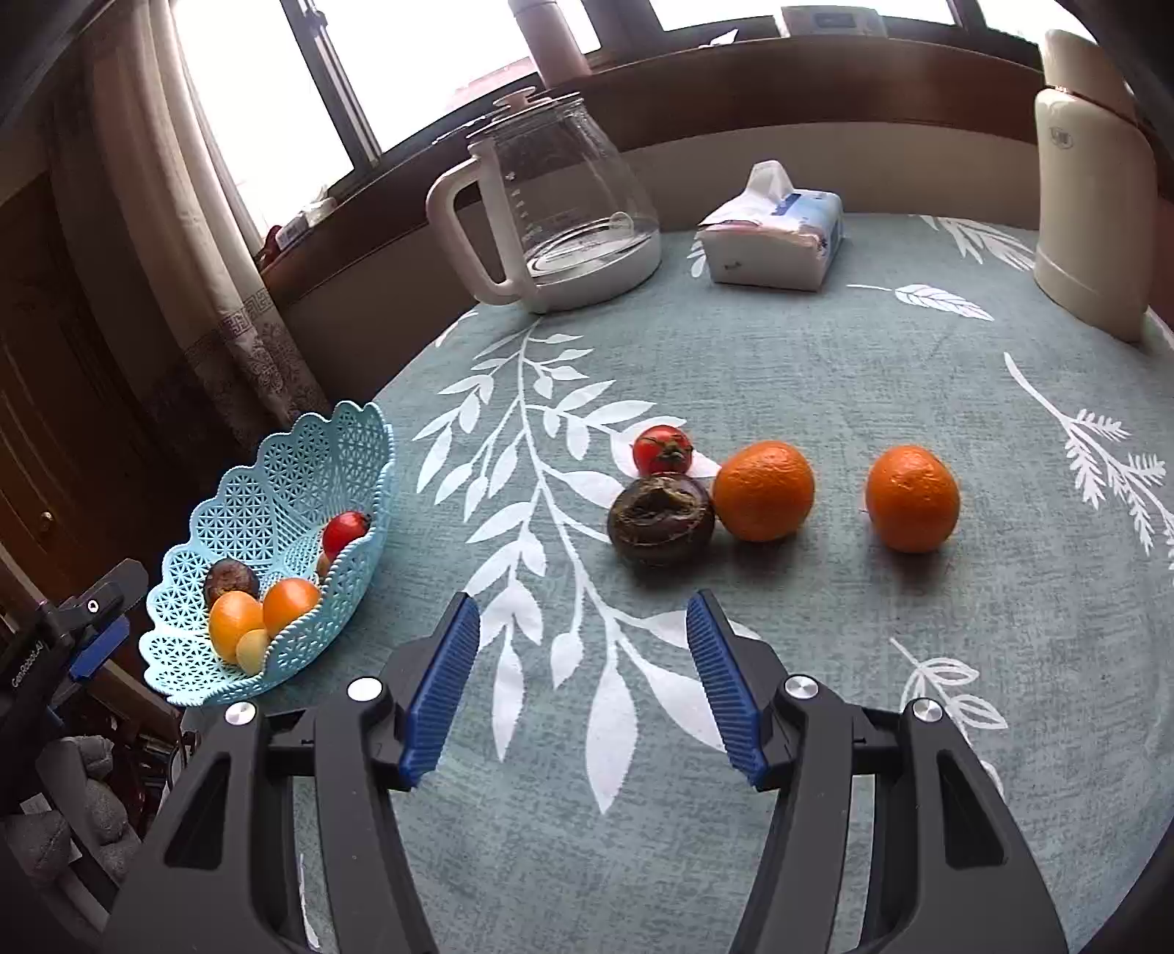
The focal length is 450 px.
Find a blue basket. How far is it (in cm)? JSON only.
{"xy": [266, 514], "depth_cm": 27.2}
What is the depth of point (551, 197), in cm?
33.0
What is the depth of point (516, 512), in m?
0.22
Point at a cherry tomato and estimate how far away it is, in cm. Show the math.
Pixel: (662, 448)
Endpoints: (632, 451), (692, 447)
Span in pixels = √((692 − 632)² + (451 − 447)²) = 60 px
Actual span ≈ 2.6 cm
Distance = focal length × actual span ÷ span in pixels = 450 × 2.6 ÷ 60 = 19.5 cm
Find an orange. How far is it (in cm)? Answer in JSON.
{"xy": [764, 492], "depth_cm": 14.6}
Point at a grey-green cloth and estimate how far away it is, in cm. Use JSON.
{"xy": [585, 813], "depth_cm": 11.6}
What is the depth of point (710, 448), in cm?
20.9
